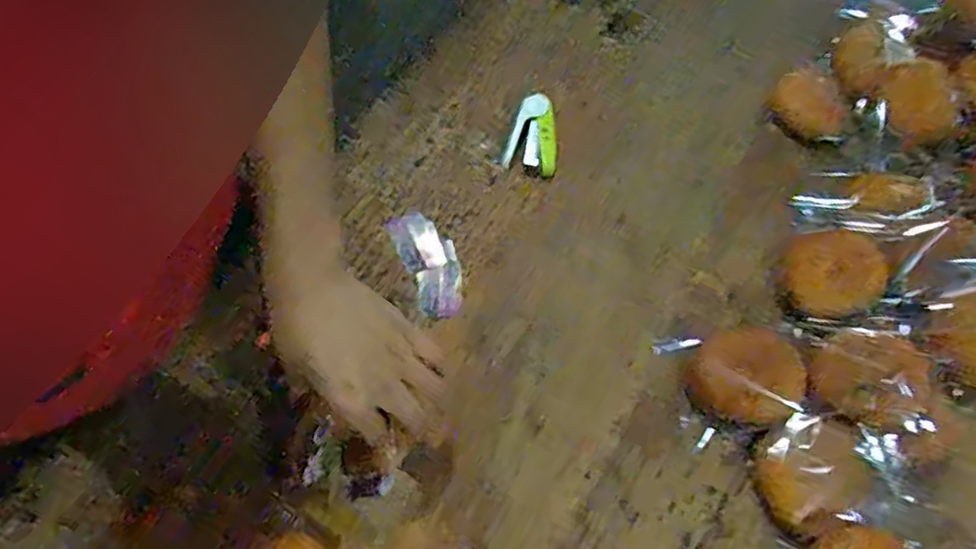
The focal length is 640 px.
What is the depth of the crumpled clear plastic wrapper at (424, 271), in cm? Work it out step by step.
Opposite edges: (409, 212), (451, 318)
Actual size ≈ 10.8 cm
Apparent size = √((451 − 409)² + (318 − 212)²) = 114 px
Distance from the camera = focal length × actual size ÷ apparent size = 640 × 10.8 ÷ 114 = 60.6 cm
